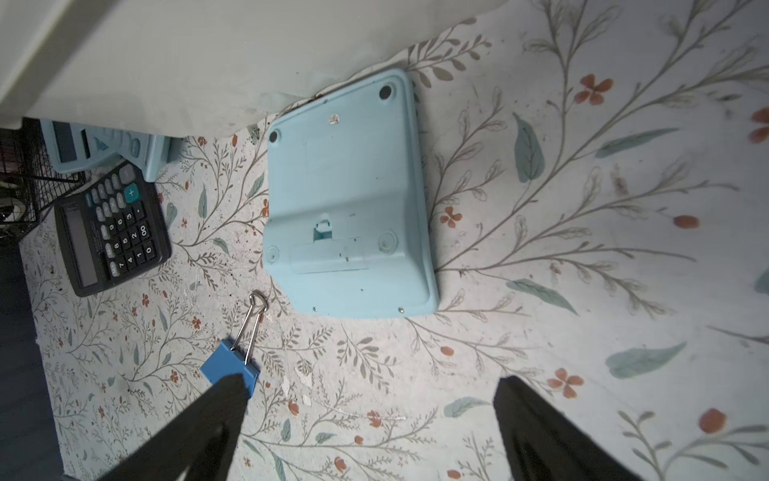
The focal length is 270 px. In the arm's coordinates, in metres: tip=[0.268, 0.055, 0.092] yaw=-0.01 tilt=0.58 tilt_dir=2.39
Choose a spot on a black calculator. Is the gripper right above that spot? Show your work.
Black calculator: pixel (110, 224)
Where the gripper would land: (432, 309)
Error right in the image ~ -0.383 m
Error up in the image ~ 0.039 m
Image right, in the arm's axes = (cos(yaw), sin(yaw)) = (cos(-0.01), sin(-0.01)) = (1.000, -0.010)
Image up, in the arm's axes = (-sin(yaw), cos(yaw)) = (0.010, 1.000)
Move = error right * image right + error up * image up = -0.383 * (1.000, -0.010) + 0.039 * (0.010, 1.000) = (-0.383, 0.043) m
Goal = tip + move = (0.268, 0.055) + (-0.383, 0.043) = (-0.115, 0.098) m
Length of the move = sqrt((-0.383)**2 + 0.043**2) = 0.385 m
Lined up (within 0.02 m)? 0.385 >= 0.02, so no
